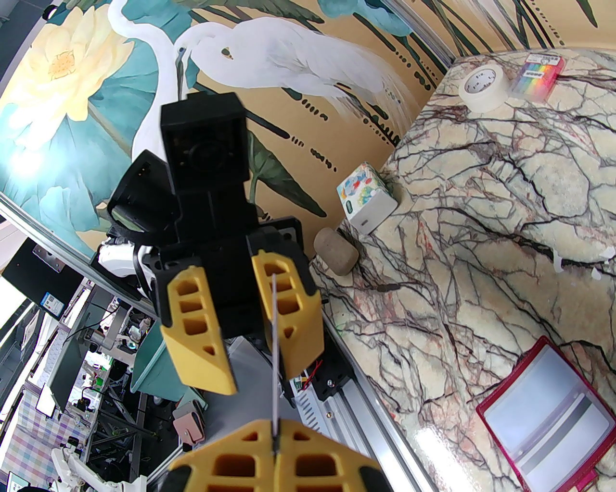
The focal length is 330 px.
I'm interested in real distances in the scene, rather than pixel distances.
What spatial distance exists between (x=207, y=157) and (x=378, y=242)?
46.4cm

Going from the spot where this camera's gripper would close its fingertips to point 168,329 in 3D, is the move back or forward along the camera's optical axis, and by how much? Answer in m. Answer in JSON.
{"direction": "forward", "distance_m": 0.044}

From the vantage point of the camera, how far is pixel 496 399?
232mm

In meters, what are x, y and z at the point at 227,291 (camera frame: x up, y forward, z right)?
(-0.026, 0.194, -0.031)

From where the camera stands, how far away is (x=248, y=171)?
0.163 meters

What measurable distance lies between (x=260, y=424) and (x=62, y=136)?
2.587 ft

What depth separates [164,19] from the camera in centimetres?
55.4

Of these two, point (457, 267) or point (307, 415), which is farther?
point (307, 415)

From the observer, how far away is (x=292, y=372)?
0.440ft

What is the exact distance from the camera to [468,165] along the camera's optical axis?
1.469 ft

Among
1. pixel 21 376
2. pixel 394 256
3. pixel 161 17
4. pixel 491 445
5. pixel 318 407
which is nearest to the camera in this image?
pixel 491 445

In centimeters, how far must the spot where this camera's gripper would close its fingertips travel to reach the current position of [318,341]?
6.3

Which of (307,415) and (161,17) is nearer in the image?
(307,415)

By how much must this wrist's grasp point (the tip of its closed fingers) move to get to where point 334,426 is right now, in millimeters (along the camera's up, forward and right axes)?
(-203, 311, 77)

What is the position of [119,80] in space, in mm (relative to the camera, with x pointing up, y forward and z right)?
(380, 585, -358)

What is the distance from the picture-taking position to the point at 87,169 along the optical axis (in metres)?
0.638

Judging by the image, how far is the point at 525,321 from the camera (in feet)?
0.833

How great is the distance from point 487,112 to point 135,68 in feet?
2.400

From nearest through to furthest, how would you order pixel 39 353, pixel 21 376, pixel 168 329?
pixel 168 329
pixel 21 376
pixel 39 353

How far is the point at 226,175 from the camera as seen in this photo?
0.161m

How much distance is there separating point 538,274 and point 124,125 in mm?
791

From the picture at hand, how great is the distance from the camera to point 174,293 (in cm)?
15.1

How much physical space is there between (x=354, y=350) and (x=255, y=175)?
1.460 feet

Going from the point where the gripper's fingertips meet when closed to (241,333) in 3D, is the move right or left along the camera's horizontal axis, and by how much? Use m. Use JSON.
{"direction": "left", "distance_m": 0.026}

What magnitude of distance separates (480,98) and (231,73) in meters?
0.518

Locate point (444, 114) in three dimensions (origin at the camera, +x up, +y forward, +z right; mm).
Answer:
(285, 570, 353)

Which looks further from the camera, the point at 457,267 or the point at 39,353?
the point at 39,353
